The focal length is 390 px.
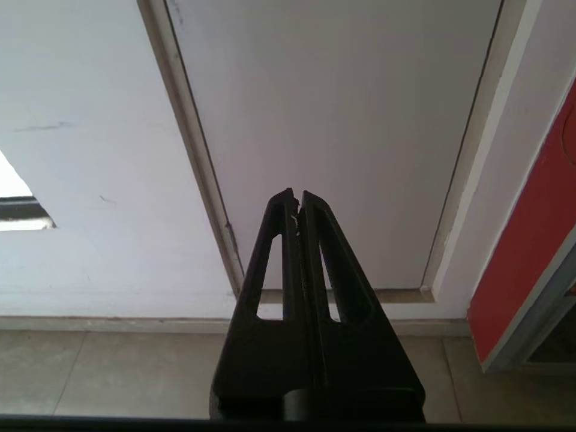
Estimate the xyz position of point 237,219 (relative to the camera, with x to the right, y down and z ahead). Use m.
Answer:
(-0.124, 0.006, 0.948)

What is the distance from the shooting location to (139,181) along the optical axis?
0.826 meters

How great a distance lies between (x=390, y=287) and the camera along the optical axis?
3.718 feet

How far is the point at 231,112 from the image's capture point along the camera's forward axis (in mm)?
737

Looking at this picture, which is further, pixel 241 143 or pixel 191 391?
pixel 191 391

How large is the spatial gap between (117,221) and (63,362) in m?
0.675

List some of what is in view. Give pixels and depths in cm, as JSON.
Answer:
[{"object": "white panel door", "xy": [333, 120], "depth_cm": 74.4}]

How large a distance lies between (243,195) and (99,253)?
0.446 metres

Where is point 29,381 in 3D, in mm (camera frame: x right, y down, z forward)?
(-855, 547, 1219)

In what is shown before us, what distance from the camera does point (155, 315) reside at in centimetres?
123.4

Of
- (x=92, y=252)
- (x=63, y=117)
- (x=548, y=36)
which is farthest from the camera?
(x=92, y=252)

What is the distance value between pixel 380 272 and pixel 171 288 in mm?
598

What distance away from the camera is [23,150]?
0.772 m

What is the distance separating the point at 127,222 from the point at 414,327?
888 mm

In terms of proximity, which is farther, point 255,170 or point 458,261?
point 458,261

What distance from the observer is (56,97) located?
2.243 feet

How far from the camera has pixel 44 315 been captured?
1278mm

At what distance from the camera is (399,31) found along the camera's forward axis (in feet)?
2.057
